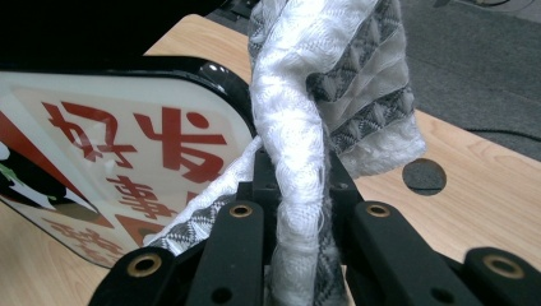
### Estimate how far from the lens the board at <128, 128> is.
14.5 centimeters

### Is the cloth at <306, 96> less than 3.9 centimeters out from the lens?
no

### Which of the spot at <87, 125> and the spot at <241, 55> is the camera farther from?
the spot at <241, 55>

### Checking: how far is the spot at <468, 212> from the cloth at <306, 96>?
32.8 centimeters

